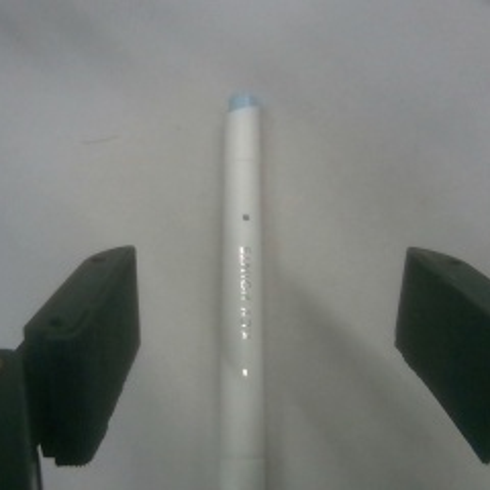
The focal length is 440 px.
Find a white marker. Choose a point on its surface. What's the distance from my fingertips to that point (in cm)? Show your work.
Where the fingertips would meet: pixel (263, 279), depth ≈ 11.2 cm
White marker: pixel (241, 380), depth ≈ 12.4 cm
Ahead = object depth - fingertip depth = 12.4 - 11.2 = 1.2 cm
Right of the fingertips ≈ -0.5 cm
Down from the fingertips ≈ 2.9 cm
Total distance = √(ahead² + right² + down²) = √(1.2² + (-0.5)² + 2.9²) = 3.2 cm
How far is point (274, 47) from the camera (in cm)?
17.3
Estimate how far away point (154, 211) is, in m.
0.157
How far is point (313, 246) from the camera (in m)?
0.146
